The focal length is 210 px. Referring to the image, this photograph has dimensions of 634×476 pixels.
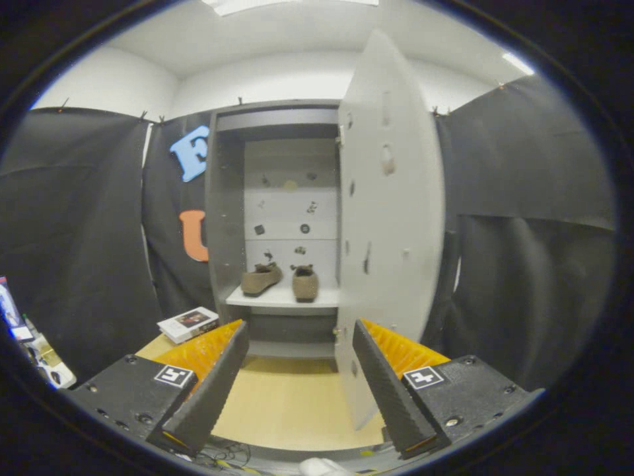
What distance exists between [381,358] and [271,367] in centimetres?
74.4

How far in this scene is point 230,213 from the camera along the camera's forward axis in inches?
26.01

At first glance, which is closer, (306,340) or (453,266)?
(306,340)

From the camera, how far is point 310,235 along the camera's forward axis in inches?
31.70

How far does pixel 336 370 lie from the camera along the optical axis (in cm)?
61.9

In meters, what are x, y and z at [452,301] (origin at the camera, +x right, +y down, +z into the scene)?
(0.802, 0.416, 0.998)

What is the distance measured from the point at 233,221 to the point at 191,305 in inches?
27.13

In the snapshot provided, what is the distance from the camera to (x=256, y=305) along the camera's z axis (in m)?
0.57

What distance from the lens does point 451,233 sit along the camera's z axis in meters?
0.98

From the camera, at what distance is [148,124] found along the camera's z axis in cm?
76.8

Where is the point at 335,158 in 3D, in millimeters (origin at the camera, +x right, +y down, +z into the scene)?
(79, -357, 788)

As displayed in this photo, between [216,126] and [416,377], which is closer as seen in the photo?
[416,377]

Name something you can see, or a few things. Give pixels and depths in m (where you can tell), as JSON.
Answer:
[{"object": "tall grey shoe cabinet", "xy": [226, 218], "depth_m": 0.630}, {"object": "light wooden floor", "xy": [292, 403]}, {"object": "small white box", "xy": [188, 323], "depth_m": 0.673}, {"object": "pale shelf", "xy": [283, 298], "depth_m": 0.613}]

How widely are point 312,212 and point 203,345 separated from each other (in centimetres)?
72.5

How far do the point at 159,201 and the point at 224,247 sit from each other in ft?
2.22

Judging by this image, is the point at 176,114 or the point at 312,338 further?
the point at 176,114

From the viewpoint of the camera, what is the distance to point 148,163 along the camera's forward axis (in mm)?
854

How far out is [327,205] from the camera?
2.630 ft
